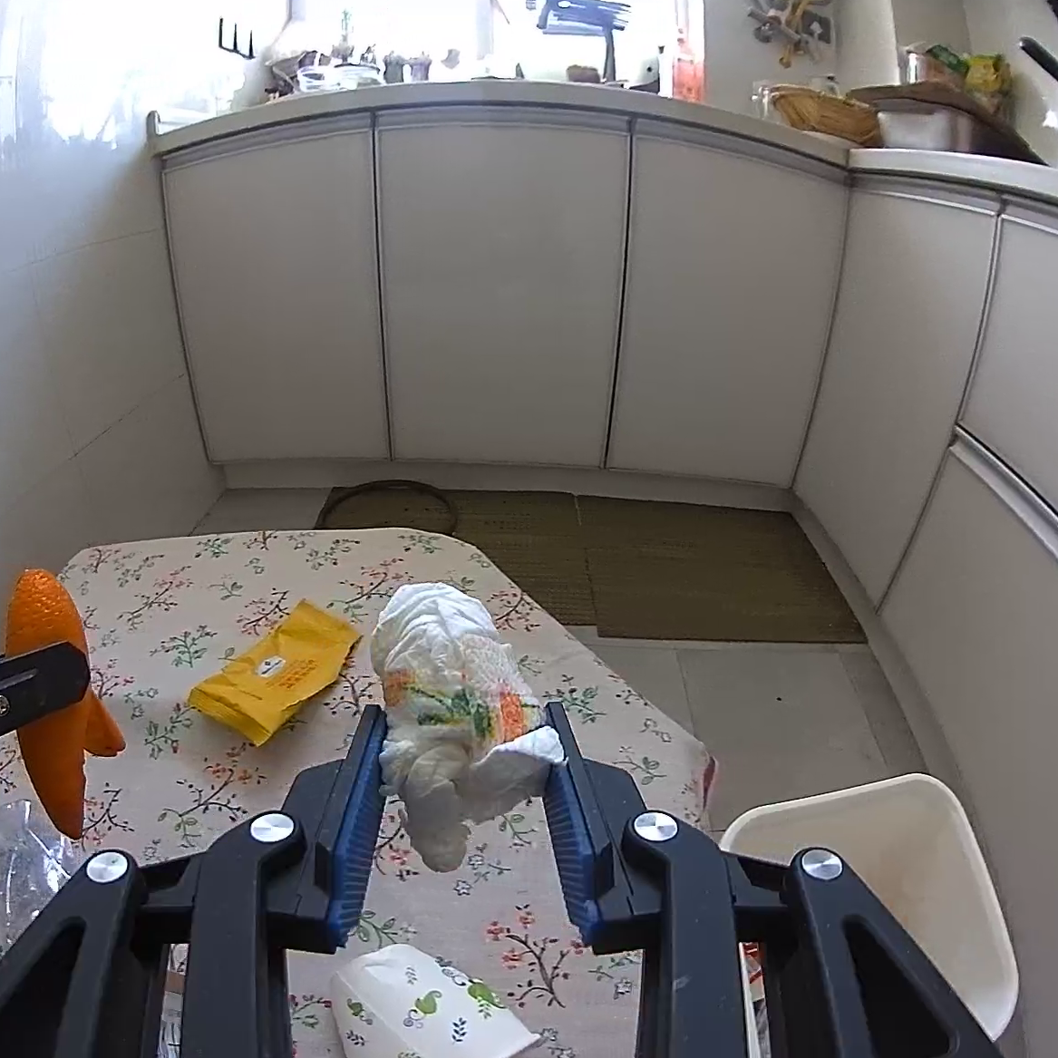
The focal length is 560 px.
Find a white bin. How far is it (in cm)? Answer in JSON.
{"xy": [905, 835], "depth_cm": 29.7}
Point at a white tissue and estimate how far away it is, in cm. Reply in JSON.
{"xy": [466, 749], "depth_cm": 9.9}
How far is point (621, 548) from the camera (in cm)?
95.1
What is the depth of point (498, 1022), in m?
0.19
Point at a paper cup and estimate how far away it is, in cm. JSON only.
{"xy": [426, 1032], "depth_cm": 18.2}
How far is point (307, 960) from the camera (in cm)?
23.5
